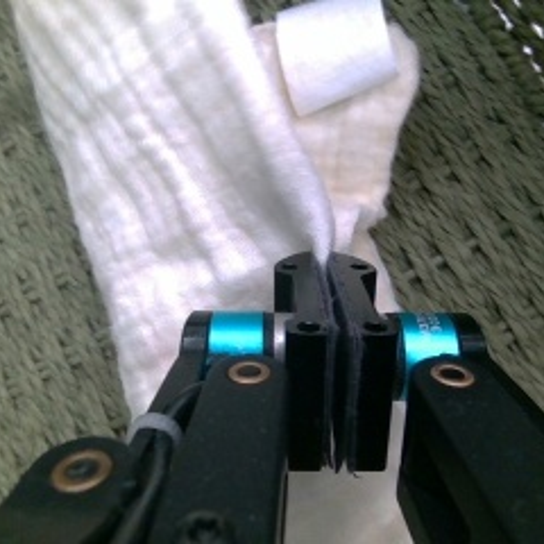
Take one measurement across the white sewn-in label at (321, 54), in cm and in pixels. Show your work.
Actual span: about 3.0 cm
Edge pixels: (281, 65), (389, 38)
Span in the image = sqrt((389 - 281)^2 + (65 - 38)^2) = 111 px
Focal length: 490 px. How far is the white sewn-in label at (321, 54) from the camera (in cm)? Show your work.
Depth = focal length * actual span / span in the image = 490 * 3.0 / 111 = 13.2 cm
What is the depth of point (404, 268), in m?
0.138
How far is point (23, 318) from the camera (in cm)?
15.1
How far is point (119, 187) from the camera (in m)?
0.130
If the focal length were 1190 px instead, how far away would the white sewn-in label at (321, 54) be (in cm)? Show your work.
Depth = focal length * actual span / span in the image = 1190 * 3.0 / 111 = 32.2 cm
